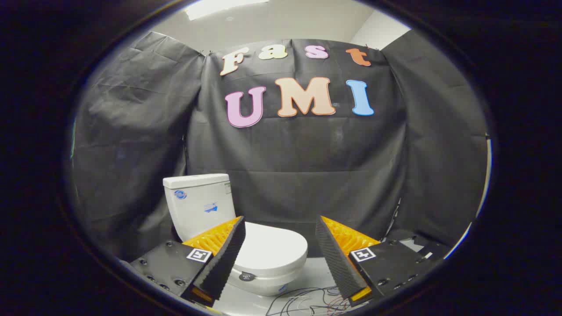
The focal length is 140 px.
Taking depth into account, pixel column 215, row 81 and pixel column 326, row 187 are 122.0 cm apart.
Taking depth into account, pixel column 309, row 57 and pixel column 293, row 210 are 123.3 cm apart.
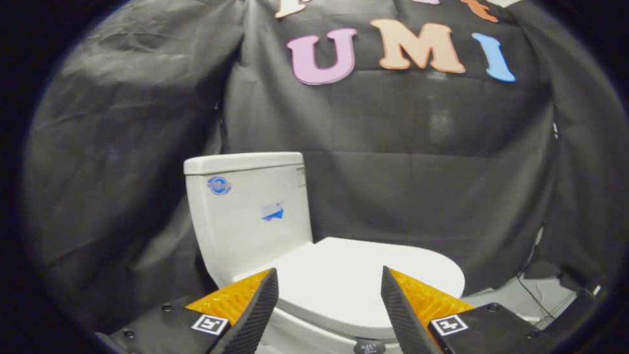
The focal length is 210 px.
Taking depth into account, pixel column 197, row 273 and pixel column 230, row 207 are 34.1 cm apart.
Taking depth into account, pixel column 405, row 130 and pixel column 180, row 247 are 88.0 cm apart.
